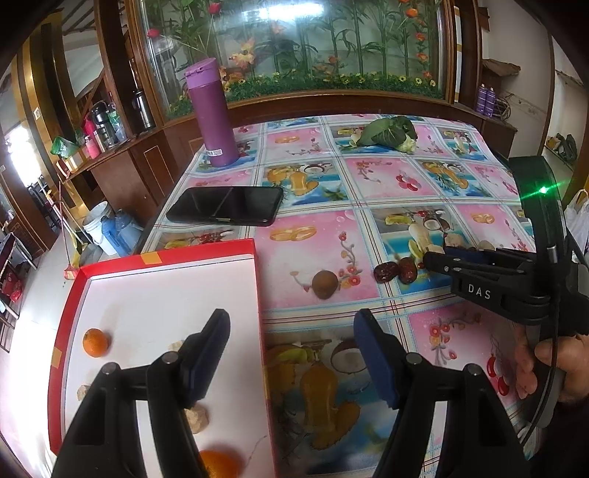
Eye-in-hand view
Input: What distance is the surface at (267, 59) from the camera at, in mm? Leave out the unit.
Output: 880
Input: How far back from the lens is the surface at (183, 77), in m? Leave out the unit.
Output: 0.887
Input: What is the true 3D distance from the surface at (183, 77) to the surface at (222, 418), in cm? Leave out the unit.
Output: 147.3
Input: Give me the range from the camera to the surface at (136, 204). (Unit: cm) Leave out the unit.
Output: 126.0
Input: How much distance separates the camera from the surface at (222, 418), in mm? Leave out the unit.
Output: 133
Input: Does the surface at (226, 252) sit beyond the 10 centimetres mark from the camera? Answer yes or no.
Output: yes
